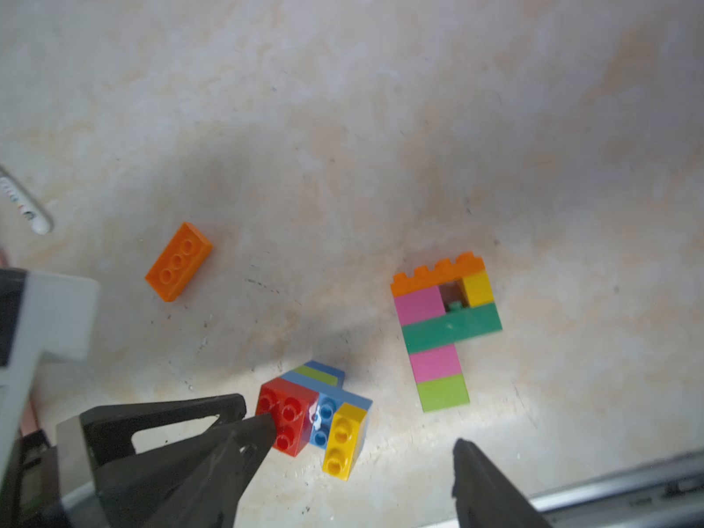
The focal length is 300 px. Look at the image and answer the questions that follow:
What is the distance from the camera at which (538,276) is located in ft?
0.72

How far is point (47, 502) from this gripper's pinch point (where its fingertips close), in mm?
105

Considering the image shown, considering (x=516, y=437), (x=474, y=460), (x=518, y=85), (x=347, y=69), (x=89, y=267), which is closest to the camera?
(x=474, y=460)

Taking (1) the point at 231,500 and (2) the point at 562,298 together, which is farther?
(2) the point at 562,298

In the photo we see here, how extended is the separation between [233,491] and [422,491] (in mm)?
194

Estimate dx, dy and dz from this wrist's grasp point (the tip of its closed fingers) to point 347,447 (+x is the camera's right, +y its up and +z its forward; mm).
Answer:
(-2, -41, 69)

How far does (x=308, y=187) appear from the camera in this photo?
259mm

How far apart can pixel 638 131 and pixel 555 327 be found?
0.461 feet

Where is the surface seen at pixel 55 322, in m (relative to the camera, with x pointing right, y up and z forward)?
(-0.104, -0.019, 0.102)

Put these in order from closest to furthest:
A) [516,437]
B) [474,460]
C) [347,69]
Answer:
[474,460]
[516,437]
[347,69]

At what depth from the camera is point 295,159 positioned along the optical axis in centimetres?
26.4

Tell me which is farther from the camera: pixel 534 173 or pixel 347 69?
pixel 347 69

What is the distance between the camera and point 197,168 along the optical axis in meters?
0.28

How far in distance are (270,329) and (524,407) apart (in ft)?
0.68

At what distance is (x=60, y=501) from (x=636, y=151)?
355 millimetres

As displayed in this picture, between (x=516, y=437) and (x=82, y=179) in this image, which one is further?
(x=82, y=179)

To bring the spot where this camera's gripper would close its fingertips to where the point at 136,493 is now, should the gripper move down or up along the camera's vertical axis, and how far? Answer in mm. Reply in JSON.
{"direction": "down", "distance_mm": 24}

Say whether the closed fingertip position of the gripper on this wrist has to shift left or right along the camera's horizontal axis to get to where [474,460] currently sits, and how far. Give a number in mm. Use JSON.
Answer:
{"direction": "right", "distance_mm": 34}

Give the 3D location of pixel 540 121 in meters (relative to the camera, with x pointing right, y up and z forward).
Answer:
(0.141, 0.098, 0.228)

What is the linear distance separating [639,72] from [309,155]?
247 mm

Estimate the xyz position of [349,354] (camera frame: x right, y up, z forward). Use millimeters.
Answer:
(-2, -70, 240)

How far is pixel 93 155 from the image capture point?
1.012 ft

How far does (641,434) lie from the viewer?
0.20m

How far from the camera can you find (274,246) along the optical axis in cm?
26.1

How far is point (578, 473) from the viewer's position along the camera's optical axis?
8.03 inches

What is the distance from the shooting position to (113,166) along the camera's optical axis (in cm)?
30.2

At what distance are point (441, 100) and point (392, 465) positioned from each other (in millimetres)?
273
